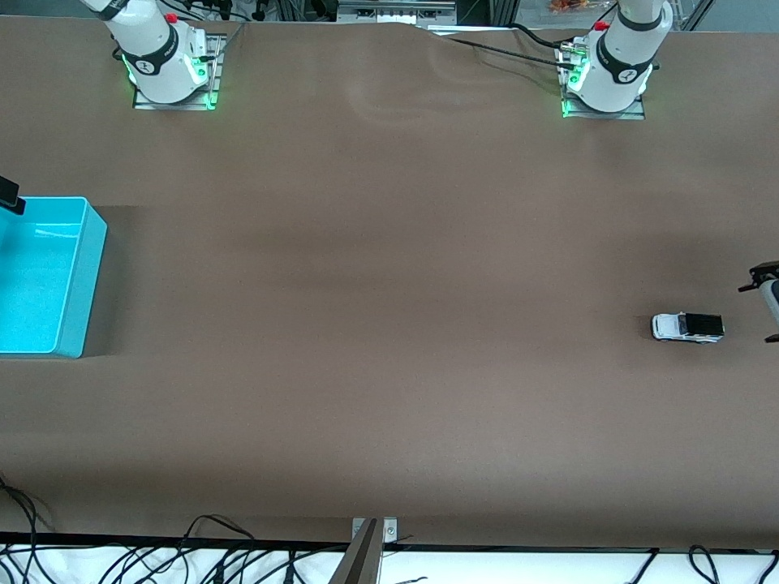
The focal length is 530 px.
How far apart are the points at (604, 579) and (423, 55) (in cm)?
116.0
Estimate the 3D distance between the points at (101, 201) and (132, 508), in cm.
65.1
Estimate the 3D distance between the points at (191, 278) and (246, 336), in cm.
17.7
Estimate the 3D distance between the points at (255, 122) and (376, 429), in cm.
75.2
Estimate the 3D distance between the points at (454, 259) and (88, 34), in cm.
107.2
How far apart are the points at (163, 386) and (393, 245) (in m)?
0.546
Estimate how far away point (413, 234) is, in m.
1.149
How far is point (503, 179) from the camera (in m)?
1.188
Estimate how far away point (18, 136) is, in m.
1.230
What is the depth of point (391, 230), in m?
1.148
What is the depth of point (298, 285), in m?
1.109
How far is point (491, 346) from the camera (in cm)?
106.9
